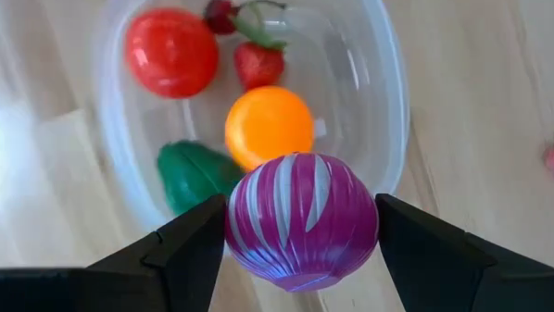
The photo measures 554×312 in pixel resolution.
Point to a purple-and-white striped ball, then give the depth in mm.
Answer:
(301,220), 84 mm

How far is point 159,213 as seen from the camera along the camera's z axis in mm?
227

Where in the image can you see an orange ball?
(269, 127)

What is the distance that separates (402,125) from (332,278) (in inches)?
5.61

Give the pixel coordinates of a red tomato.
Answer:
(169, 52)

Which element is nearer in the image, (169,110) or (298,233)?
(298,233)

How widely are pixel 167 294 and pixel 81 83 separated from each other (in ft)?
0.729

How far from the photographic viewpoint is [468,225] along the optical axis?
0.202 m

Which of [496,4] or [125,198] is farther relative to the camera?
[125,198]

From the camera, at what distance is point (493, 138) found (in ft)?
0.643

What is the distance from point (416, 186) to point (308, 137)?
0.289 feet

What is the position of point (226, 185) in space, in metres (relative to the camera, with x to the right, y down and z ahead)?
(-0.030, 0.018, 0.181)

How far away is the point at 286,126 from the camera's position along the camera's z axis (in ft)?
0.549

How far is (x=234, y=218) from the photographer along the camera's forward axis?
9.2 centimetres

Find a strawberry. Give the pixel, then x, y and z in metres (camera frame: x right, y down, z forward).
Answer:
(258, 64), at (-0.012, -0.057, 0.187)

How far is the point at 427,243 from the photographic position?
7.5 cm

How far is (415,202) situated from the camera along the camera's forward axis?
0.205m

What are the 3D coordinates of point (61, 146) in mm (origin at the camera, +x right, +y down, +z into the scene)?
(-166, -7, 231)

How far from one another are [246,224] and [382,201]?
1.82 inches

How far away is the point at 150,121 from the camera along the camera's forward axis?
0.727ft

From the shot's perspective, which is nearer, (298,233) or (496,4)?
(298,233)
